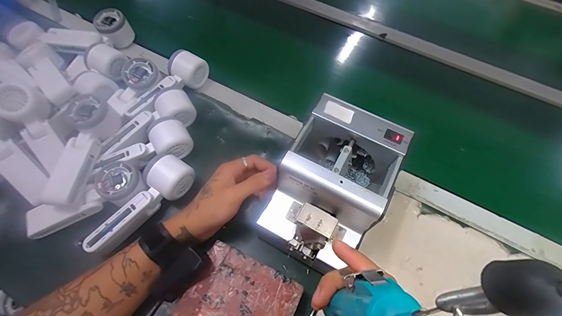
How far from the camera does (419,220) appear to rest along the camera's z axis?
43.9cm

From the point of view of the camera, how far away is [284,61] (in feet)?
3.864

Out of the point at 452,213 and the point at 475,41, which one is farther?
the point at 475,41

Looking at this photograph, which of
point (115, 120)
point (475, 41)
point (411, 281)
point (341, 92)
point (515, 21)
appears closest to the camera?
point (411, 281)

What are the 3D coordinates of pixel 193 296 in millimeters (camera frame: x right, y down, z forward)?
(-107, 169, 347)

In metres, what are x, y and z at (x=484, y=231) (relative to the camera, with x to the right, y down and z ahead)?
(0.310, 0.112, 0.435)

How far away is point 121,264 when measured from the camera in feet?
1.104

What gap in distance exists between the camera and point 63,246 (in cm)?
40.2

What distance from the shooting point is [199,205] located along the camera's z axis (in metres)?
0.362

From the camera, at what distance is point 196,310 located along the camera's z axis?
0.341 meters

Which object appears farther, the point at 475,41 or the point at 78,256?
the point at 475,41

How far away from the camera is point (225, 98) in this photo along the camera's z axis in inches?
21.18

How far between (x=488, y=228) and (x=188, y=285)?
0.445 meters

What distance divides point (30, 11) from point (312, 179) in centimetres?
56.0

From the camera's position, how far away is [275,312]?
0.341 metres

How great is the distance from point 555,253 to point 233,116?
0.547 metres

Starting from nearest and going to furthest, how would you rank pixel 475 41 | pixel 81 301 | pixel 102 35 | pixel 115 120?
pixel 81 301 → pixel 115 120 → pixel 102 35 → pixel 475 41

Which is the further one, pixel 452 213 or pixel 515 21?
pixel 515 21

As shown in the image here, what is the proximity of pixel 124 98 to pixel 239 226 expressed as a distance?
292 millimetres

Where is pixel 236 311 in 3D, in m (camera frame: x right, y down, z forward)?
(-0.053, 0.184, 0.341)

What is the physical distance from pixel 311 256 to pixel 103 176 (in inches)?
12.16

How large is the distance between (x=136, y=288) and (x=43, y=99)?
0.999ft

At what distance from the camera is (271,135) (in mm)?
501
